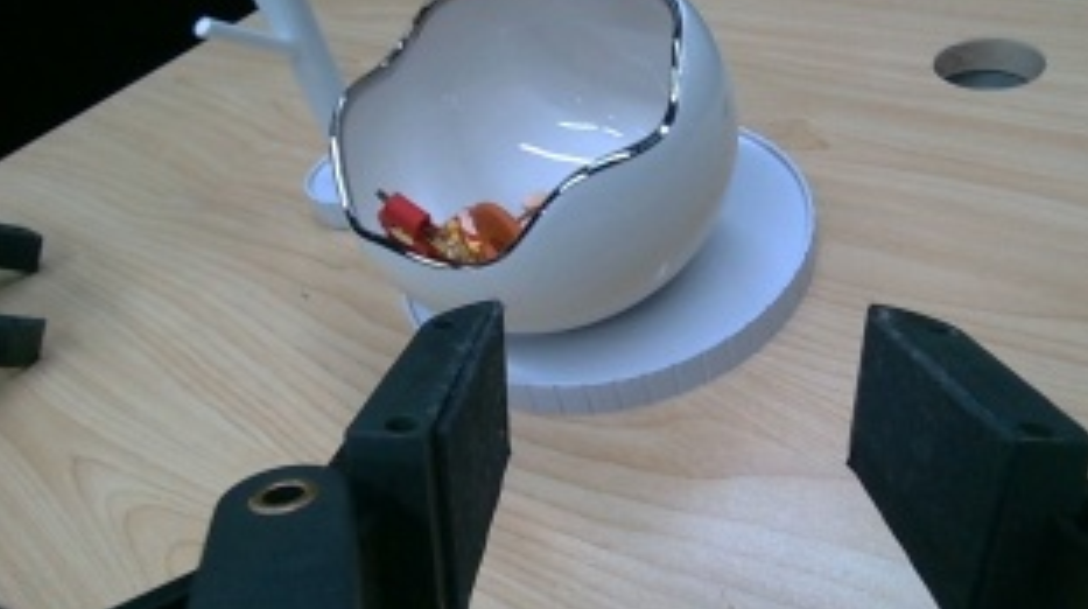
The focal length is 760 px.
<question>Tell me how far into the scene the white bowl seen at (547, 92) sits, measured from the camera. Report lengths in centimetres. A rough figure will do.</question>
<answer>approx. 30 cm</answer>
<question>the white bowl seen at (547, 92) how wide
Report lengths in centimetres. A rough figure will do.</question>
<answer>approx. 12 cm</answer>
